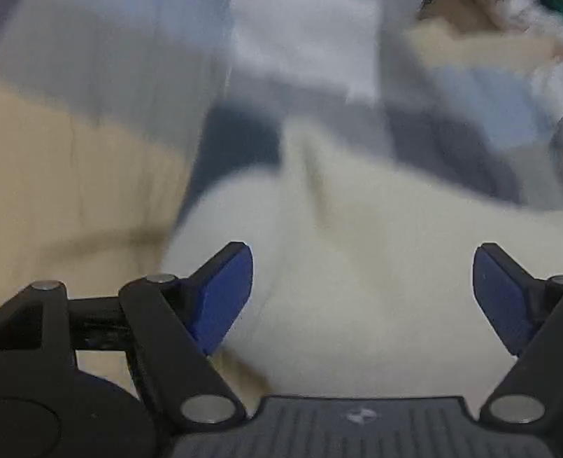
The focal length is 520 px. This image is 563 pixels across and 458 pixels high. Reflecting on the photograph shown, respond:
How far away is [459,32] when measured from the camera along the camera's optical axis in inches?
41.90

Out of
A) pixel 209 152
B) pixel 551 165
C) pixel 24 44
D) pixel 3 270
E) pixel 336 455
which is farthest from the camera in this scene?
pixel 551 165

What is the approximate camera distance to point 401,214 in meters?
0.358

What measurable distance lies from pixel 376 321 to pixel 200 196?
13.3 cm

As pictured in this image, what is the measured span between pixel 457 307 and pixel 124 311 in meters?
0.273

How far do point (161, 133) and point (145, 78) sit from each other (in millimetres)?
70

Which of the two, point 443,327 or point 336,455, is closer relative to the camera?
point 336,455

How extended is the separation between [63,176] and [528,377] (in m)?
0.365

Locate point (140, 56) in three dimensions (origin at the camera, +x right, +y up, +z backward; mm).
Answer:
(-142, 164, -484)

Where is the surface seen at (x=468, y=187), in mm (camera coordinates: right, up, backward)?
(206, 43, -552)

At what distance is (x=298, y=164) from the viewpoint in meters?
0.371

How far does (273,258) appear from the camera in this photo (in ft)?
1.047

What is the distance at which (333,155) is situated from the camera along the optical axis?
1.268 ft

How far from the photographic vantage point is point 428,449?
5.7 centimetres

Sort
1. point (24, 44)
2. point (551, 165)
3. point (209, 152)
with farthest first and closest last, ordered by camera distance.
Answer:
point (551, 165)
point (24, 44)
point (209, 152)

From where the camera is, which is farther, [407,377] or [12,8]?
[12,8]

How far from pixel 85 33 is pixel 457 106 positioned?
0.431 m

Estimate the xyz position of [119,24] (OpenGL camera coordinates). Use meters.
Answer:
(-0.175, 0.206, -0.501)

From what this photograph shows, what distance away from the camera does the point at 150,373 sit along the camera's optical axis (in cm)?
7.7

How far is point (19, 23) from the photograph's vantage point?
44.1 centimetres

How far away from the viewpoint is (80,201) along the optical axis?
36.3 cm

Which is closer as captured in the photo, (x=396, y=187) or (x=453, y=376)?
(x=453, y=376)

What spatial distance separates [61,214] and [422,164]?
14.48 inches
